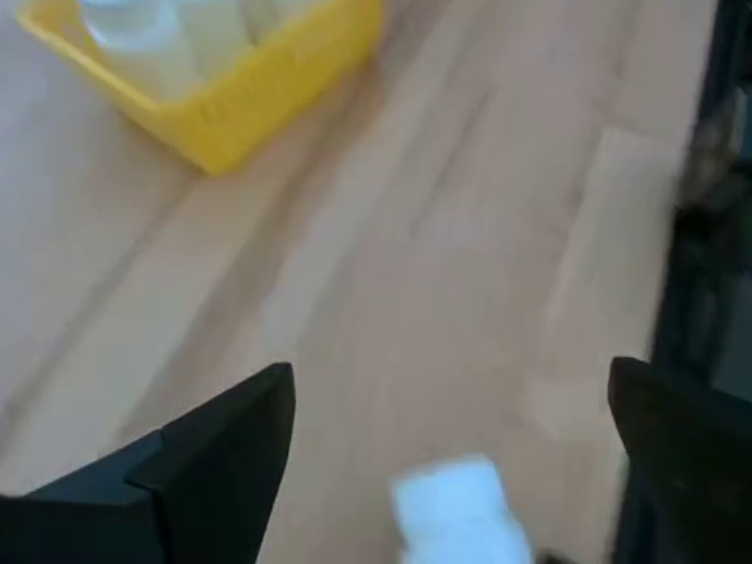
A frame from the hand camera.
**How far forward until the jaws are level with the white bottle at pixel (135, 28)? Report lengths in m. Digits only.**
0.153

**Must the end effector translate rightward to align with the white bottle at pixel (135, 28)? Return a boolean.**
False

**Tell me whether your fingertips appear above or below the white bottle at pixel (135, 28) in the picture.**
Below

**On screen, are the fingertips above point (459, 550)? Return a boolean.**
True

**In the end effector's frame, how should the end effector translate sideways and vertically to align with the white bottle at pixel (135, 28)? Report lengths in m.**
left 0.130, up 0.087

